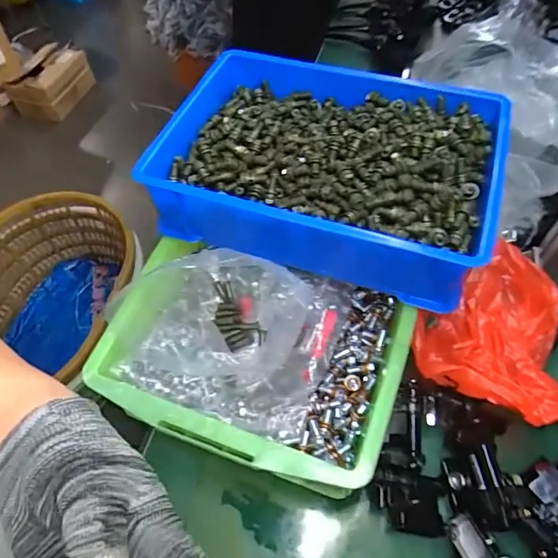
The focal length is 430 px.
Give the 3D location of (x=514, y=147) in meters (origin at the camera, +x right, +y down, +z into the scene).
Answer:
(0.299, -0.166, 0.551)

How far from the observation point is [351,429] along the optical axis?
44.5cm

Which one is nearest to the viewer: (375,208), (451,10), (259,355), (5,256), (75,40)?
(375,208)

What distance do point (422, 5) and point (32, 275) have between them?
1312mm

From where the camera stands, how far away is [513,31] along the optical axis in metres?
0.877

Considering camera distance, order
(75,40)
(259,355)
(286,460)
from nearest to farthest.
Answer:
1. (286,460)
2. (259,355)
3. (75,40)

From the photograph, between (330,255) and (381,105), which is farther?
(381,105)

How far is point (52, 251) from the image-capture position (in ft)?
4.327

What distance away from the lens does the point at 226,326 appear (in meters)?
0.502

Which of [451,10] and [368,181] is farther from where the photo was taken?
[451,10]

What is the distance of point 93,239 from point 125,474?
1.265 meters

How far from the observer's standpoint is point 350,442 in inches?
16.92

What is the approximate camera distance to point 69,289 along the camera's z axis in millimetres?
1404

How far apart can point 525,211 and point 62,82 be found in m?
2.066

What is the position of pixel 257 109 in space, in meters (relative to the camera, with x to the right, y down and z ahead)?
(-0.025, -0.205, 0.520)

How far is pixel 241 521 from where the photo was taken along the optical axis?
449 mm

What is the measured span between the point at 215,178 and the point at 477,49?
1.155ft

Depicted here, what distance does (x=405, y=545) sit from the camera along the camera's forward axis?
443 mm

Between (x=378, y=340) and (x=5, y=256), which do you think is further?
(x=5, y=256)

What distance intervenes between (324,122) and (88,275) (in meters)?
1.112

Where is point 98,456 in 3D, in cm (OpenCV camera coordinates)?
(-9.3, 9.1, 22.2)

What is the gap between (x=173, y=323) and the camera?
0.506 m

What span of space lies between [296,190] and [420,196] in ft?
0.412
